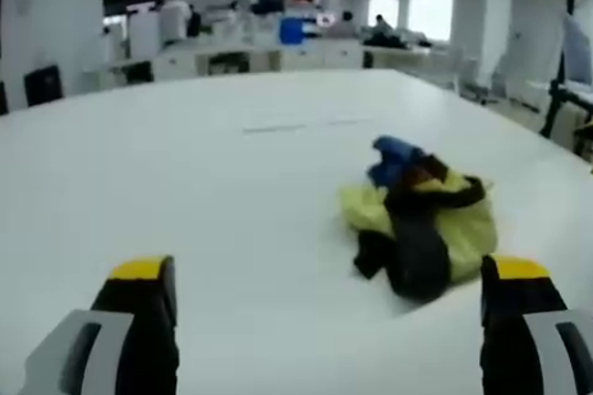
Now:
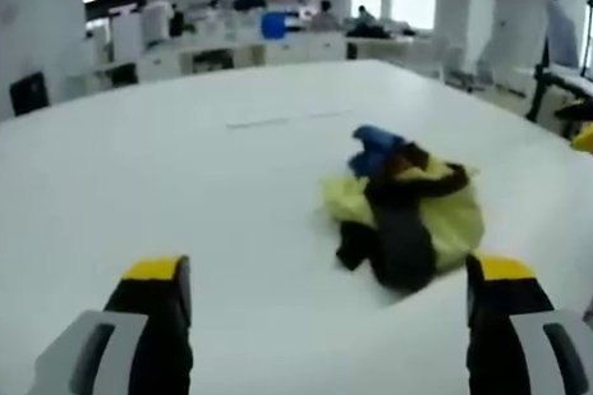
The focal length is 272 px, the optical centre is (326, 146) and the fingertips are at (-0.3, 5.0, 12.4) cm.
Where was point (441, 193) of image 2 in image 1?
[458, 205]
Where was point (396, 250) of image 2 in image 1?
[411, 259]
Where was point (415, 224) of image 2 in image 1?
[432, 234]
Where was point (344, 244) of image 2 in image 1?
[361, 253]
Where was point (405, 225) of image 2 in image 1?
[422, 235]
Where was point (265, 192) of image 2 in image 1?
[281, 197]
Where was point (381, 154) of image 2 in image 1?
[399, 164]
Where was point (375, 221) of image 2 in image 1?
[393, 231]
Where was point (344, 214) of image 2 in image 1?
[362, 223]
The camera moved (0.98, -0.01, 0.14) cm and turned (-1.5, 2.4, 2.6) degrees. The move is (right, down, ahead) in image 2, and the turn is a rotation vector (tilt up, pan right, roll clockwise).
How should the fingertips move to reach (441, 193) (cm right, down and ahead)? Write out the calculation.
Same point in image 1: (458, 205)
Lens distortion: too large to triangulate
Depth by eye ≈ 23.6 cm
Right of the camera ≈ 10.8 cm
Down from the camera ≈ 4.4 cm
From the fingertips = (right, down, depth) - fingertips = (10.8, 4.4, 23.6) - (-0.3, 5.0, 12.4) = (11.1, -0.6, 11.2) cm
Between the fingers? no
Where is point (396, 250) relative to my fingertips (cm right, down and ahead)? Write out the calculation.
Same point in image 1: (411, 259)
Lens distortion: too large to triangulate
Depth by eye ≈ 20.5 cm
Right of the camera ≈ 5.7 cm
Down from the camera ≈ 8.5 cm
From the fingertips = (right, down, depth) - fingertips = (5.7, 8.5, 20.5) - (-0.3, 5.0, 12.4) = (6.0, 3.5, 8.1) cm
Between the fingers? no
